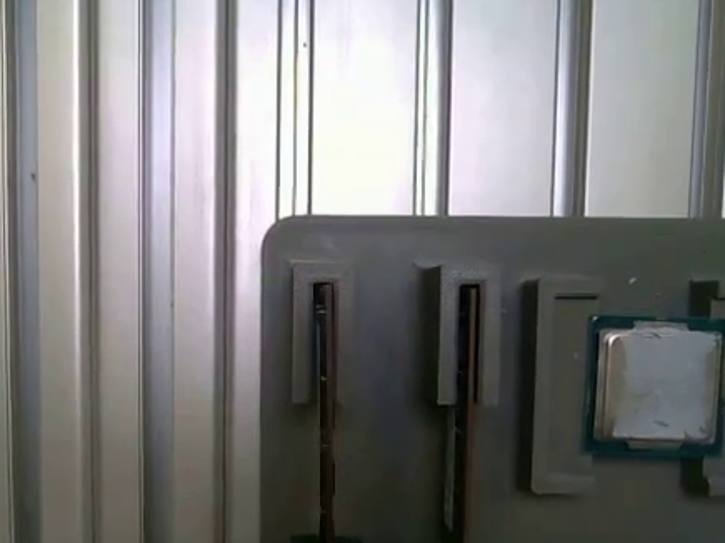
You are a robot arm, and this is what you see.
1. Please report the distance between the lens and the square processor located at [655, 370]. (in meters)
I'd estimate 0.17 m.
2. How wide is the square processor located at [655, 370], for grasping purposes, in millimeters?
35 mm or so.
